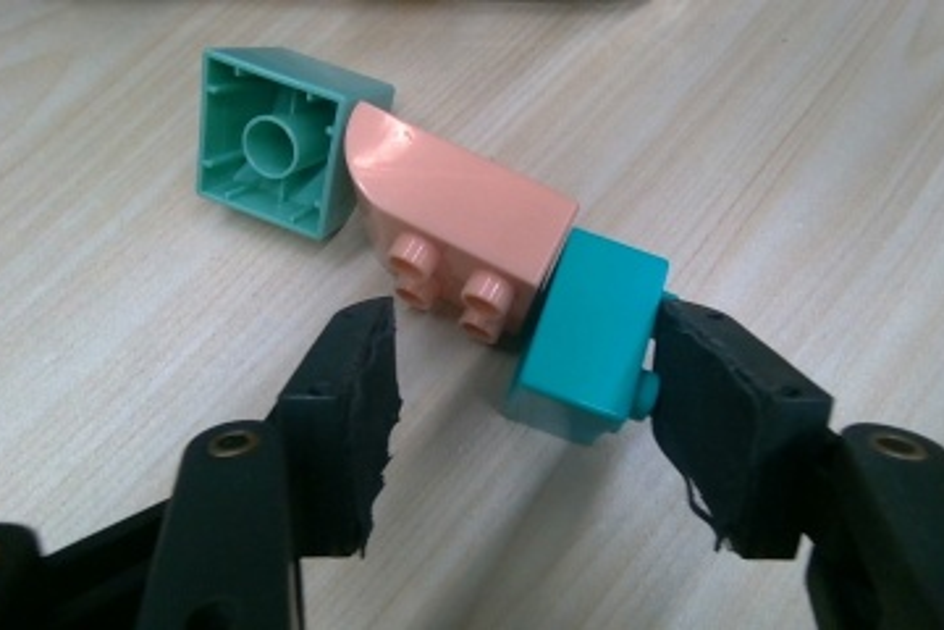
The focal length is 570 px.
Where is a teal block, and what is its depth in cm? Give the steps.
Pixel: (583, 384)
Opposite edges: (538, 320), (644, 359)
Apparent size = √((644 − 538)² + (359 − 320)²) = 113 px
Physical size ≈ 1.8 cm
Distance from the camera = focal length × physical size ÷ apparent size = 570 × 1.8 ÷ 113 = 9.1 cm
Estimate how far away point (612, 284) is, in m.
0.09
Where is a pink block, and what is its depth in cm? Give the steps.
Pixel: (468, 221)
Opposite edges: (400, 295), (471, 154)
Apparent size = √((471 − 400)² + (295 − 154)²) = 158 px
Physical size ≈ 3.1 cm
Distance from the camera = focal length × physical size ÷ apparent size = 570 × 3.1 ÷ 158 = 11.2 cm
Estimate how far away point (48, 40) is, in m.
0.15
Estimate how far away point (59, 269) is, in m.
0.13
